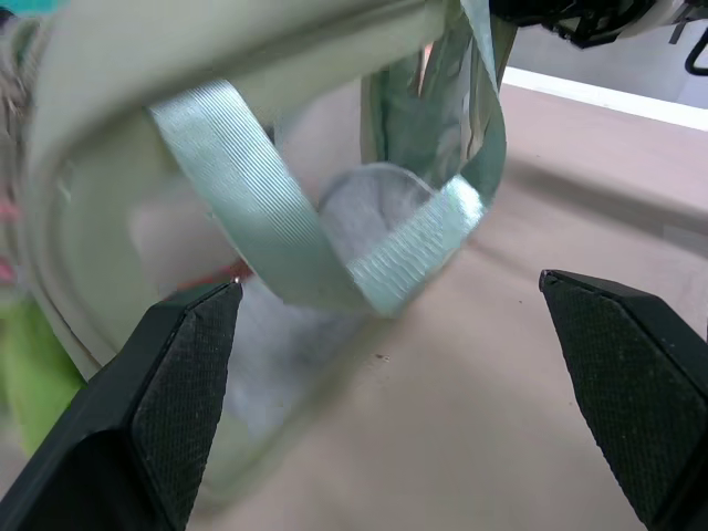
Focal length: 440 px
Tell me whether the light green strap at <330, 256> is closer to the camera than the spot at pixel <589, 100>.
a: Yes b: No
a
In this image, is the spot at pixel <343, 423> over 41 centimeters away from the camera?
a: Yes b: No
b
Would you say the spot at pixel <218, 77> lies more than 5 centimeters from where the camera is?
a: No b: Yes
b
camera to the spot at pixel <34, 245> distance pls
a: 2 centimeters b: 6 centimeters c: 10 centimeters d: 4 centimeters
c
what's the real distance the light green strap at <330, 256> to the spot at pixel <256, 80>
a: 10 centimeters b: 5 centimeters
b
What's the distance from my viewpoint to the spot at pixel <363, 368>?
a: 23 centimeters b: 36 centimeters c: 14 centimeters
a
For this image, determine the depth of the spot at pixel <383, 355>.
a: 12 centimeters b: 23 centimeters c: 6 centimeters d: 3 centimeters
b
